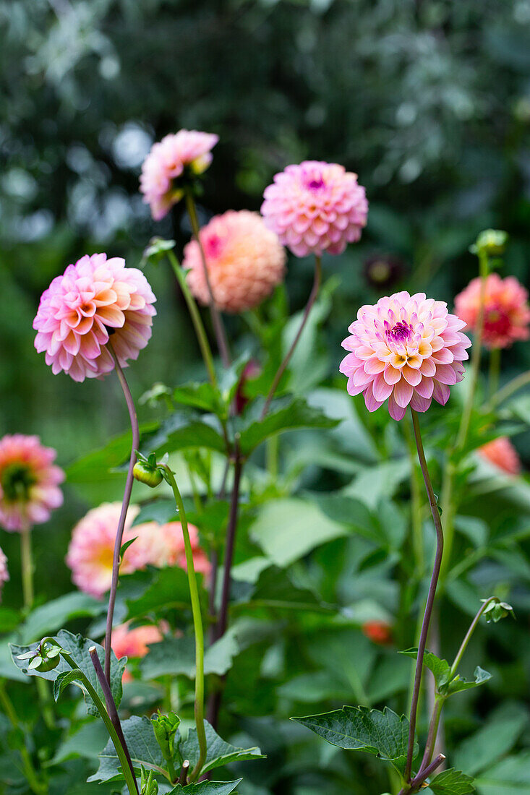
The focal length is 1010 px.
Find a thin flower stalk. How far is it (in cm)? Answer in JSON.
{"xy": [121, 514], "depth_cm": 78.2}
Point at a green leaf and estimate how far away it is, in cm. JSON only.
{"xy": [364, 731], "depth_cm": 76.4}
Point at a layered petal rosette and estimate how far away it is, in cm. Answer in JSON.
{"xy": [405, 353], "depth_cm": 73.0}
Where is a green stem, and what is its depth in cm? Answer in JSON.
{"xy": [197, 628], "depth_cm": 80.2}
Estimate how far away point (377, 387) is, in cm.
74.5
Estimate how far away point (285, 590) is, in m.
1.036
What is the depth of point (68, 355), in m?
0.828
